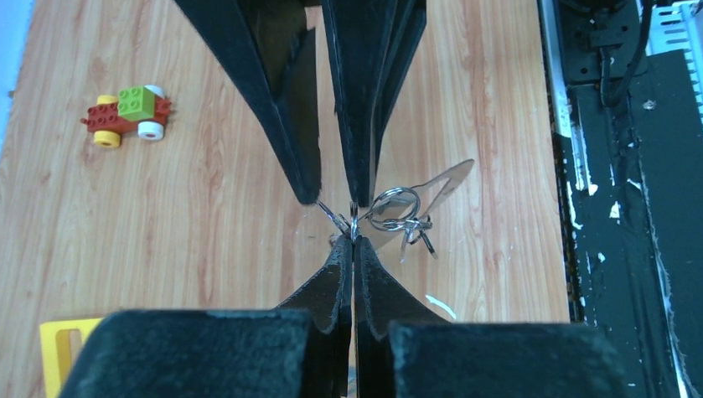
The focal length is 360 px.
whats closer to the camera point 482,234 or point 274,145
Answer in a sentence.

Point 274,145 is the nearer one.

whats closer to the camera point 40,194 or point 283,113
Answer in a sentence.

Point 283,113 is the nearer one.

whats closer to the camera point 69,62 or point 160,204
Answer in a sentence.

Point 160,204 is the nearer one.

